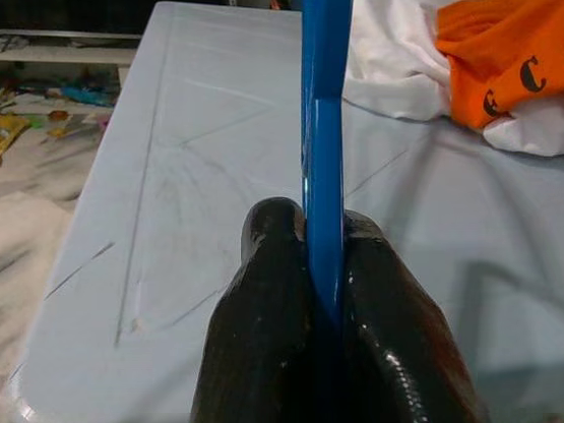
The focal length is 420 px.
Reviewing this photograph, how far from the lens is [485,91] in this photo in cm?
29.9

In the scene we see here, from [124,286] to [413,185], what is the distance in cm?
17.3

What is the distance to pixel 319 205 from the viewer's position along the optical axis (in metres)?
0.08

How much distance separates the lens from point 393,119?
0.33 meters

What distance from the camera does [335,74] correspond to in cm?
8.6

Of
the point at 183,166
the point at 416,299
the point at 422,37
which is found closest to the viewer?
the point at 416,299

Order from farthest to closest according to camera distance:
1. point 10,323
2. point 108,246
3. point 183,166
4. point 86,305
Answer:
point 10,323
point 183,166
point 108,246
point 86,305

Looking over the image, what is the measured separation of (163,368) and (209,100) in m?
0.25

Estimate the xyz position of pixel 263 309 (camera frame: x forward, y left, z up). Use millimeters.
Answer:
(61, 3, -14)

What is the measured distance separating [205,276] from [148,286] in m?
0.02

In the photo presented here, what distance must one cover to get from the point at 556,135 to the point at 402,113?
10.3 cm

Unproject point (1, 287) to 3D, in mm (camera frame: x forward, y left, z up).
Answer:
(1123, 757, -204)

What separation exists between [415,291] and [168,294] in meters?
0.12

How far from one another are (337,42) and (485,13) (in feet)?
0.95

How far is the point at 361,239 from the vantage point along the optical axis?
0.07 meters

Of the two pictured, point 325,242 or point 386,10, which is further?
point 386,10

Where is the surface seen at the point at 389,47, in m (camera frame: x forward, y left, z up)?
(0.308, -0.082, 0.125)

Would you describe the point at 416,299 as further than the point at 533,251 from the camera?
No

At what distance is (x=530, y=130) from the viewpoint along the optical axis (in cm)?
26.7

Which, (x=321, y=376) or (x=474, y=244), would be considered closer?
(x=321, y=376)

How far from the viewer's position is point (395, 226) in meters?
0.21

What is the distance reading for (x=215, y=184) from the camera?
230 millimetres

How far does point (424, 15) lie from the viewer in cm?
31.7
